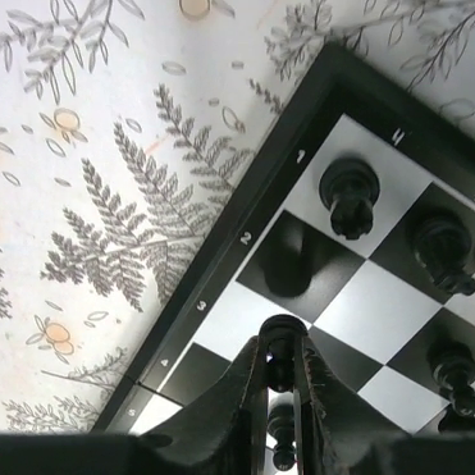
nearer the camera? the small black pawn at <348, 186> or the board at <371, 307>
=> The small black pawn.
